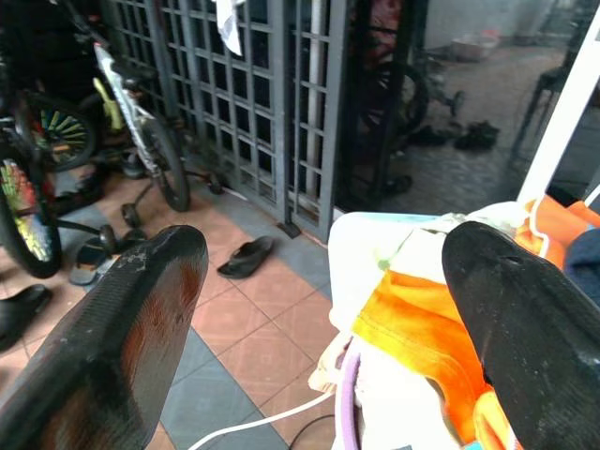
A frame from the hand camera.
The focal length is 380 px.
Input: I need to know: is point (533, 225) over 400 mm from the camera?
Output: No
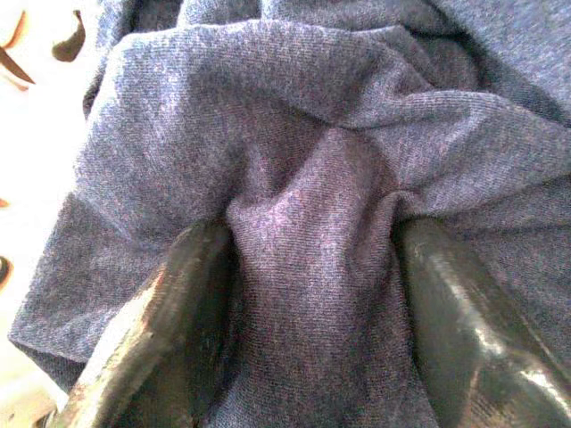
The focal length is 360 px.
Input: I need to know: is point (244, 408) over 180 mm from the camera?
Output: No
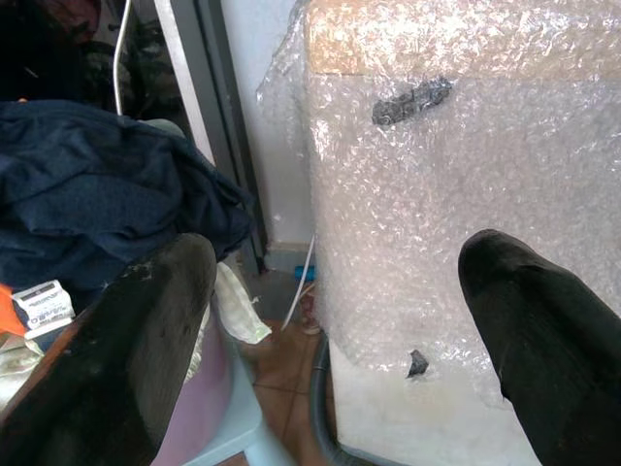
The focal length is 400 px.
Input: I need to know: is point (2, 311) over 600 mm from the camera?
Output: No
